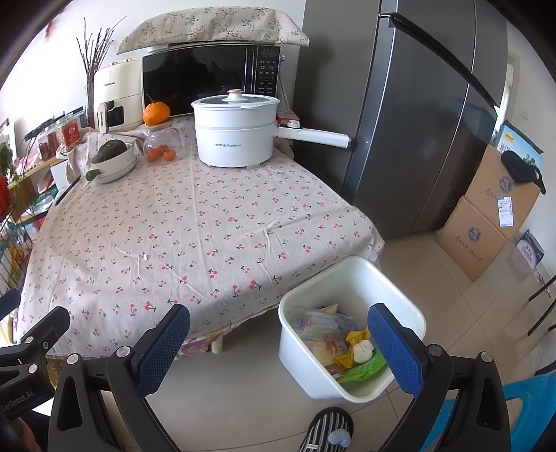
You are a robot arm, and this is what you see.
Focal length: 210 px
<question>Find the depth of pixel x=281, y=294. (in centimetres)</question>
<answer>about 34.7 cm</answer>
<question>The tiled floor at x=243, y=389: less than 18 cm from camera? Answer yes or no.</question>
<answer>no</answer>
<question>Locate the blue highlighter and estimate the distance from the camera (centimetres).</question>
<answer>no blue highlighter in this image</answer>
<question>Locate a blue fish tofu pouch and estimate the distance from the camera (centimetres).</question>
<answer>not in the image</answer>
